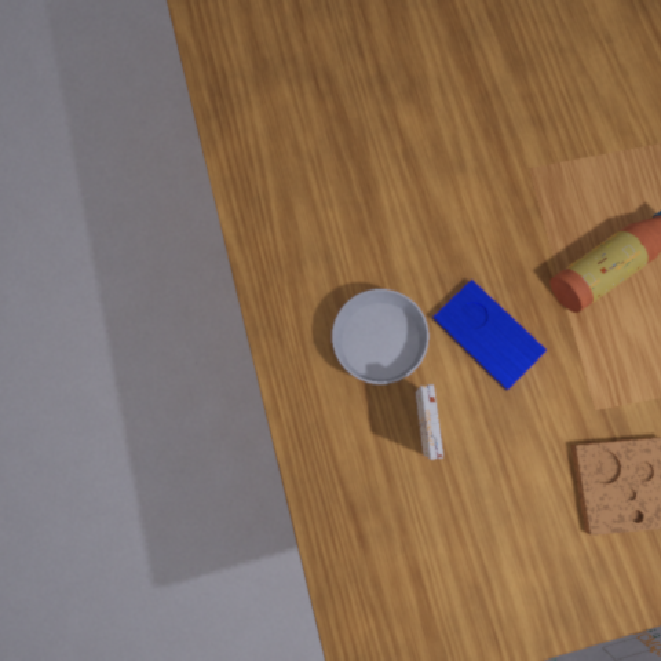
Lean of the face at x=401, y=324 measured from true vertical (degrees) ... 90 degrees
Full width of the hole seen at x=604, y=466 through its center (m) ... 0.032 m
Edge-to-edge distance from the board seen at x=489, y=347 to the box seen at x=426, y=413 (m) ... 0.059 m
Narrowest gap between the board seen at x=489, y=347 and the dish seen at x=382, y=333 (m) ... 0.015 m
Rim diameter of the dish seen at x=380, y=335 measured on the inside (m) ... 0.093 m
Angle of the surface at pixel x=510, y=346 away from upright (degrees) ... 90 degrees
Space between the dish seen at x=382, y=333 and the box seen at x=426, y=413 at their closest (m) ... 0.017 m
